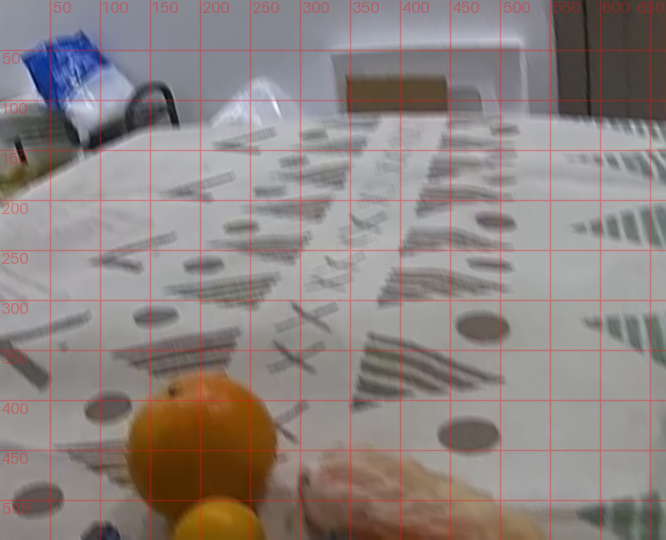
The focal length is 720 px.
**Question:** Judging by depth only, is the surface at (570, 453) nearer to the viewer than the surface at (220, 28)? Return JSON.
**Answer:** {"value": true}

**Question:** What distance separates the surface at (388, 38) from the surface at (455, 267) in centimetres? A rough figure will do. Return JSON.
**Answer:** {"value_cm": 149}

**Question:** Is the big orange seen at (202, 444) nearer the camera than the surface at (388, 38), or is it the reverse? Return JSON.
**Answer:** {"value": "big orange seen at (202, 444)"}

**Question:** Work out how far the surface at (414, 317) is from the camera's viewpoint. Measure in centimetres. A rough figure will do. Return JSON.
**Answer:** {"value_cm": 26}

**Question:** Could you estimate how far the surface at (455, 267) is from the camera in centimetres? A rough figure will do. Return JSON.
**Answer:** {"value_cm": 29}

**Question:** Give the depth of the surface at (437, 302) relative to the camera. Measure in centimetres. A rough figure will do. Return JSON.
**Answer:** {"value_cm": 26}

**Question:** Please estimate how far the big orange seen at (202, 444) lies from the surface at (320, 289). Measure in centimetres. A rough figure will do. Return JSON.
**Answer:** {"value_cm": 11}

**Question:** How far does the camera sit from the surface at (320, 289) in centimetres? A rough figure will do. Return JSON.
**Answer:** {"value_cm": 28}

